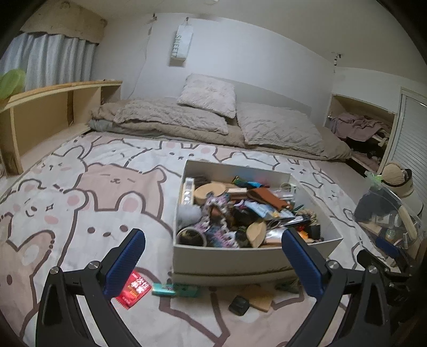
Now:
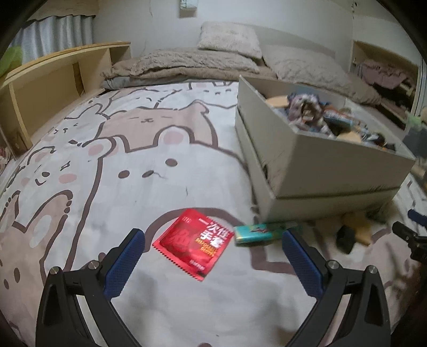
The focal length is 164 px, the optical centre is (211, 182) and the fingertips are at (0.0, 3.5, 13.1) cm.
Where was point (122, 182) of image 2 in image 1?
[89, 236]
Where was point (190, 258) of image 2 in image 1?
[123, 295]
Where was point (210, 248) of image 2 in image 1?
[135, 292]
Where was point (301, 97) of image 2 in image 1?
[210, 201]
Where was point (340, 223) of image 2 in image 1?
[240, 291]
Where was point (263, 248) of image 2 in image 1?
[169, 299]
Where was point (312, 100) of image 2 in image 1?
[218, 203]
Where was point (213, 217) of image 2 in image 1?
[141, 274]
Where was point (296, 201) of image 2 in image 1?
[190, 276]
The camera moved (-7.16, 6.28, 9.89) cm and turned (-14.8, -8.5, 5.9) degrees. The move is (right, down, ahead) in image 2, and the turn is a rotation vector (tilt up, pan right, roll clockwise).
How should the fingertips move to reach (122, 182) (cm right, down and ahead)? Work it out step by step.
Match in image 1: (89, 236)
Lens distortion: too large to triangulate
Estimated depth ≈ 21.9 cm
Right of the camera ≈ -13.3 cm
Down from the camera ≈ 0.0 cm
From the fingertips = (right, down, depth) - fingertips = (-13.3, 0.0, 21.9) - (0.0, 3.5, 13.1) = (-13.3, -3.5, 8.8) cm
Between the fingers? no
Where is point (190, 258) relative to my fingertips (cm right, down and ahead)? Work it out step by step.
Match in image 1: (123, 295)
Lens distortion: too large to triangulate
Estimated depth ≈ 14.7 cm
Right of the camera ≈ -2.1 cm
Down from the camera ≈ 7.4 cm
From the fingertips = (right, down, depth) - fingertips = (-2.1, 7.4, 14.7) - (0.0, 3.5, 13.1) = (-2.1, 3.9, 1.6) cm
Between the fingers? no
